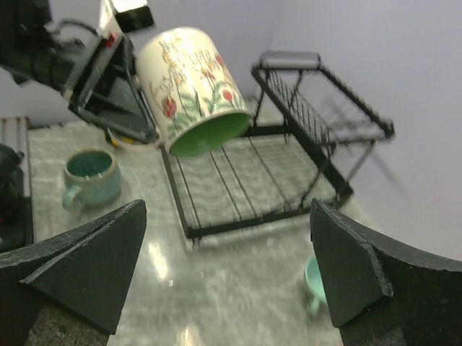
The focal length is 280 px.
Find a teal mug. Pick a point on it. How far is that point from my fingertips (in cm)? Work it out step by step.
Where the fingertips would meet: pixel (226, 207), depth ≈ 14.9 cm
Teal mug: pixel (92, 171), depth ≈ 60.1 cm
Ahead = object depth - fingertip depth = 60.1 - 14.9 = 45.2 cm
Right of the fingertips ≈ -30.3 cm
Down from the fingertips ≈ -2.0 cm
Straight-line distance = √(ahead² + right² + down²) = √(45.2² + (-30.3)² + (-2.0)²) = 54.5 cm
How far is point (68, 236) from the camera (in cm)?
9.4
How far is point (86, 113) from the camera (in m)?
0.29
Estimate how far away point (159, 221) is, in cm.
59.3
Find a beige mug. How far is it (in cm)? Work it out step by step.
Position in the image: (193, 96)
Edges: (161, 33), (215, 147)
Size in pixels = √((215 - 161)² + (147 - 33)²) = 126 px
True size ≈ 13.6 cm
Distance = focal length × true size / size in pixels = 280 × 13.6 / 126 = 30.2 cm
